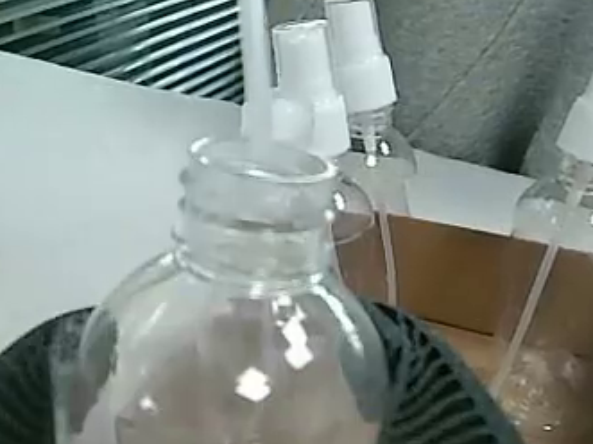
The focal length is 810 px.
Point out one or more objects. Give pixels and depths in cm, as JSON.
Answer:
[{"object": "open-necked bottle", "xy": [237, 366], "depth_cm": 11.0}]

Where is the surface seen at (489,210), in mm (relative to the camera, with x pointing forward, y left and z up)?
(542, -128, 8)

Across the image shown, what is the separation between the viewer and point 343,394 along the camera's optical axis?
11.3 cm

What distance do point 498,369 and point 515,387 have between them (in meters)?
0.01

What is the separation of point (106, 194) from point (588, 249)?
1.070 feet

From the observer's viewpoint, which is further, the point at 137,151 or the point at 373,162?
the point at 137,151

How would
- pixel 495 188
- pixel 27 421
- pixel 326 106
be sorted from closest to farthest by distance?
pixel 27 421 < pixel 326 106 < pixel 495 188

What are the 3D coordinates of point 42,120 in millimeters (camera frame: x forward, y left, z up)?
(630, 202, 80)

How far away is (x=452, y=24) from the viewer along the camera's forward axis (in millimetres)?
557

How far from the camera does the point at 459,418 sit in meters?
0.11

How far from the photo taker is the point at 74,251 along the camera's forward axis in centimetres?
47.5

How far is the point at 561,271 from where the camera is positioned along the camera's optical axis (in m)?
0.33

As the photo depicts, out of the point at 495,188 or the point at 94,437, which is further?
the point at 495,188

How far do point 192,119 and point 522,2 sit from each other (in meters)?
0.26

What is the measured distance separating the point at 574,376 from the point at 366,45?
0.545 ft

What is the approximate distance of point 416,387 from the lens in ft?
0.38

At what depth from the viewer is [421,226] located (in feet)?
1.31

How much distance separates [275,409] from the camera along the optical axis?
0.361 feet
